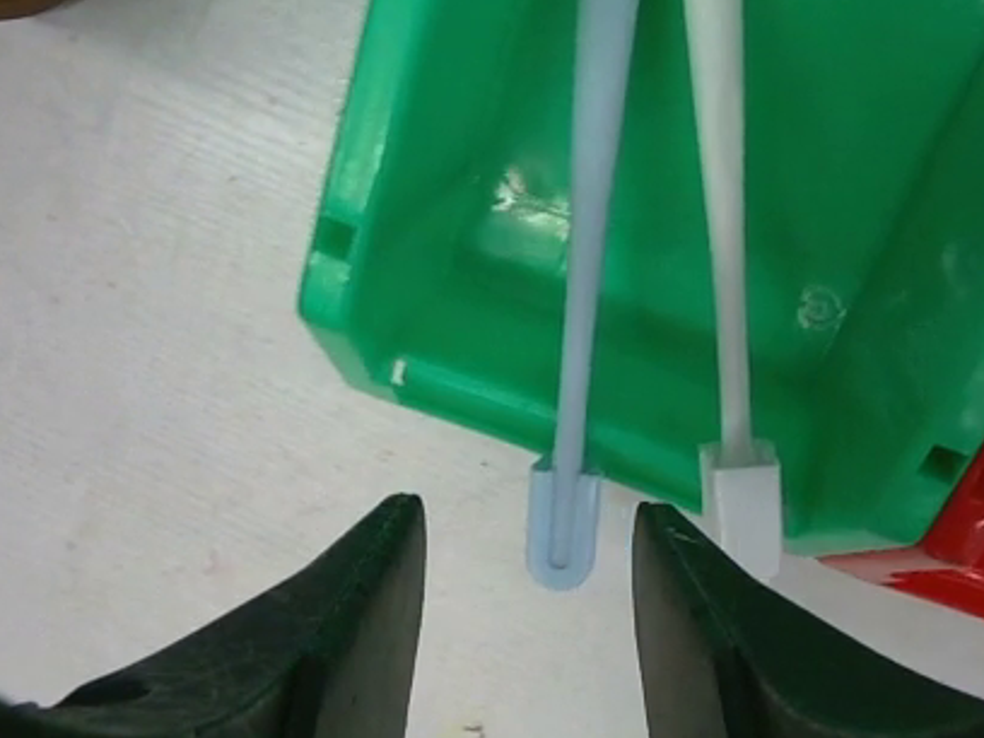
How much do the fingers need to go left or right to get in line with the white toothbrush @ [744, 488] (m)? No need to be exact. Digits only. Use signs: + is right.
=> 0.04
In the direction the gripper is pointing, how far off is the white toothbrush @ [744, 488] (m)? No need to be exact. Digits only.
=> 0.03
